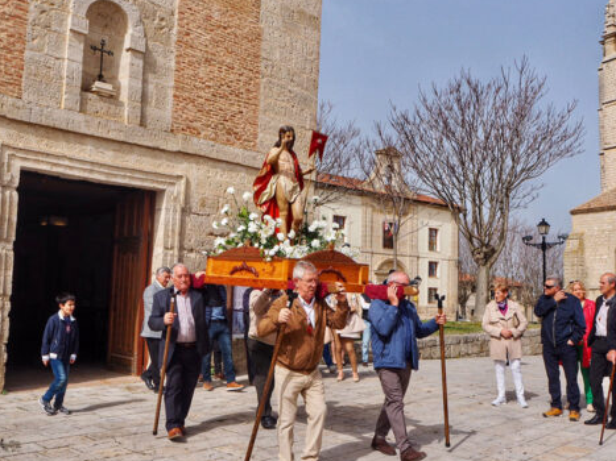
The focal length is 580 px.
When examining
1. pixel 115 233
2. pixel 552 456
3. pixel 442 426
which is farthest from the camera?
pixel 115 233

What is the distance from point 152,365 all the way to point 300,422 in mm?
2115

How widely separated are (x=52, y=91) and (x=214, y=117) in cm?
276

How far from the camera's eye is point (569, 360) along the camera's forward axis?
26.0 feet

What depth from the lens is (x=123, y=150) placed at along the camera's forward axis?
9.36m

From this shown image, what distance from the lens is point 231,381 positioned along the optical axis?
9099 millimetres

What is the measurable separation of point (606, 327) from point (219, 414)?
16.8 ft

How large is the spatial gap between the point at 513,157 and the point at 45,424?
1690 cm

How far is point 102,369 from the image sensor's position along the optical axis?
10.7 meters

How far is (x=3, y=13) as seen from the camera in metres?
8.18

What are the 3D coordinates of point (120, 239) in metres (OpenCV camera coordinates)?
(-3.43, 0.16, 10.60)

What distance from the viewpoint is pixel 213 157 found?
1032 cm

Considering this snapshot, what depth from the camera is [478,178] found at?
1970 cm

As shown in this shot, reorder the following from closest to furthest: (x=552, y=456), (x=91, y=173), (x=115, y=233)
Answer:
(x=552, y=456), (x=91, y=173), (x=115, y=233)

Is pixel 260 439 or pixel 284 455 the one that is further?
pixel 260 439

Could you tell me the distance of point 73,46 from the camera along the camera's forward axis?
8.91 metres

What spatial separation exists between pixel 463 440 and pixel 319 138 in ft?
13.7

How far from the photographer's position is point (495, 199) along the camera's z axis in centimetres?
1988

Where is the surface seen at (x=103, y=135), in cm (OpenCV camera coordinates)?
(-320, -150, 907)

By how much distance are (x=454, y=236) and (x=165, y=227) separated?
3571 centimetres

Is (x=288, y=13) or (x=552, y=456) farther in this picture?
(x=288, y=13)

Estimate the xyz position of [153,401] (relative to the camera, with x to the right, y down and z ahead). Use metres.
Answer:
(-2.18, 2.41, 8.14)

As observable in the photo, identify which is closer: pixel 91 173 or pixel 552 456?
pixel 552 456
